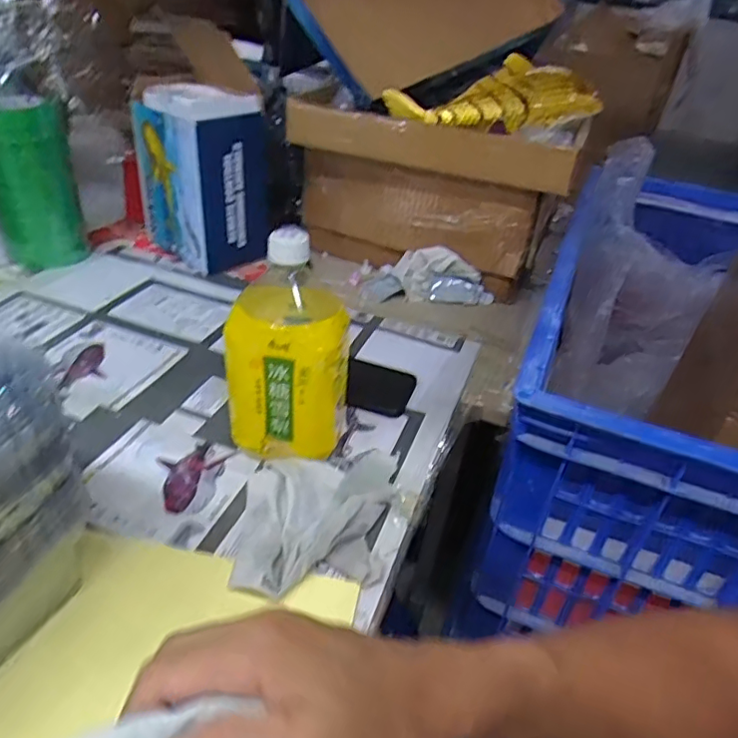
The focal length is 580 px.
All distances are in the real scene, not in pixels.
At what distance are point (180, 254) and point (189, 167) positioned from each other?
0.483 ft

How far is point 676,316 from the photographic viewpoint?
995 mm

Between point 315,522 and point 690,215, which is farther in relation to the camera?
point 690,215

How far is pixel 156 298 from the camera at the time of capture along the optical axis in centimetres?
74.5

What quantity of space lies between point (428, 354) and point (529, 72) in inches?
14.21

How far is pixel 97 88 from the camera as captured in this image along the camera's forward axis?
75.8 cm

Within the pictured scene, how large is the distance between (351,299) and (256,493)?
0.389 meters

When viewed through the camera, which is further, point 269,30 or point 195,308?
point 269,30

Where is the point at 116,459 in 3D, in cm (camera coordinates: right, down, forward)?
(-22.3, 8.0, 51.3)

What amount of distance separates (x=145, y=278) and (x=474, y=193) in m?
0.452

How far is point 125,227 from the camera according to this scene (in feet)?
3.000

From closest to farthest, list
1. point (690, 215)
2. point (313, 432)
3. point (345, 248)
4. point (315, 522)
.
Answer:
point (315, 522)
point (313, 432)
point (345, 248)
point (690, 215)

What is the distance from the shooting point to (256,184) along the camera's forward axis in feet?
2.689

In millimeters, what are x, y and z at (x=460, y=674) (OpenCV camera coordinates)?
(41, 138, 263)

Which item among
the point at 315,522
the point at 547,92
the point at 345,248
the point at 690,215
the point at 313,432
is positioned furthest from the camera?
the point at 690,215

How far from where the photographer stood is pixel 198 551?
437 millimetres

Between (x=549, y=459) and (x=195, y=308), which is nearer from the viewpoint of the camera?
(x=549, y=459)

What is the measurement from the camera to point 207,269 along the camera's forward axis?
80.0cm

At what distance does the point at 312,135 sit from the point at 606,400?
619 mm

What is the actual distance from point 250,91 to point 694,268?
855 millimetres

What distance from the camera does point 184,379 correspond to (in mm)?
610

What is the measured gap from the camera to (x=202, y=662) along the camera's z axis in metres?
0.241

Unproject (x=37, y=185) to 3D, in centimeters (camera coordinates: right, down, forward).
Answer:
(-42.3, -23.3, 74.2)
